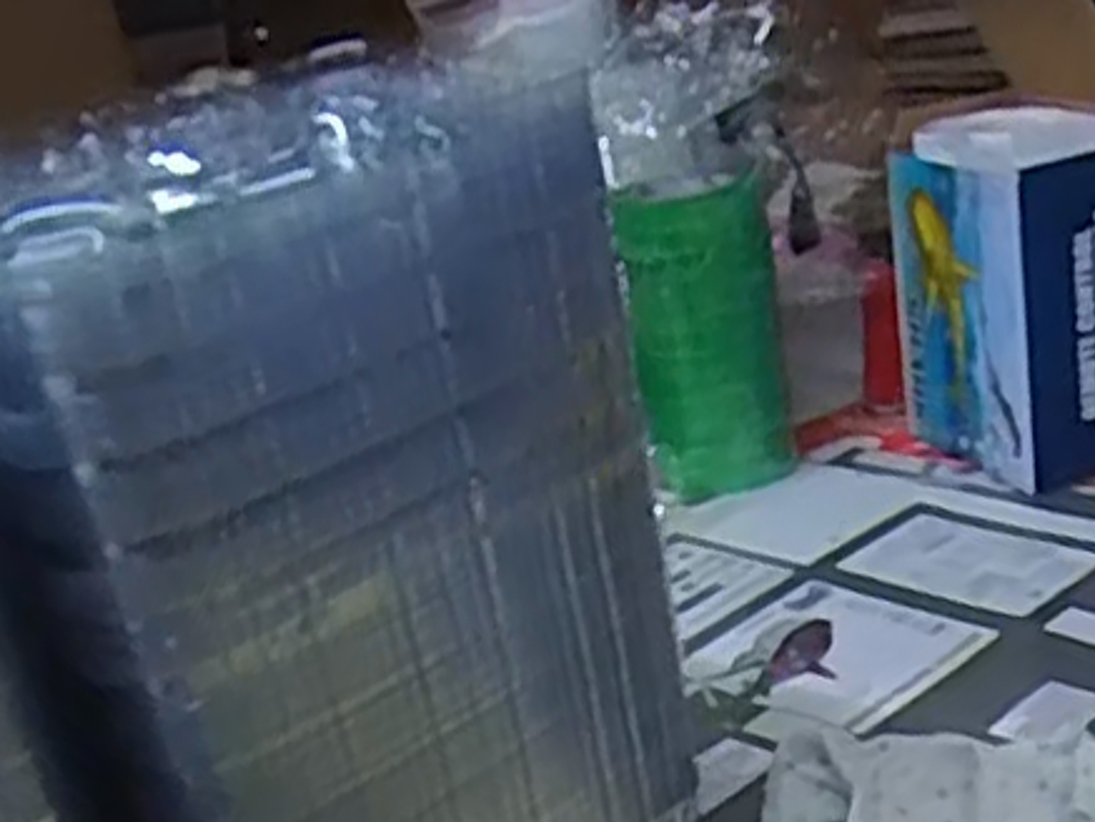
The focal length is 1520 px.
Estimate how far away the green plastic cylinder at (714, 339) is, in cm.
101.8
